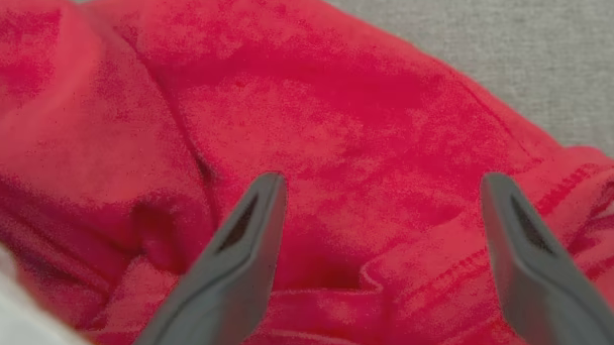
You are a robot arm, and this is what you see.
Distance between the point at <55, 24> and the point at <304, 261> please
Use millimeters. Close to 93 mm.
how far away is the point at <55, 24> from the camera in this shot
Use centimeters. I'd estimate 14.1 cm.
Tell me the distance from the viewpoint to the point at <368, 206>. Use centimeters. 14.2 cm, roughly.
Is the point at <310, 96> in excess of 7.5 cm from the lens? Yes.
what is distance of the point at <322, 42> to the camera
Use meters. 0.144 m.
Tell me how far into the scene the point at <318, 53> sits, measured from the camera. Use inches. The depth is 5.7 in.
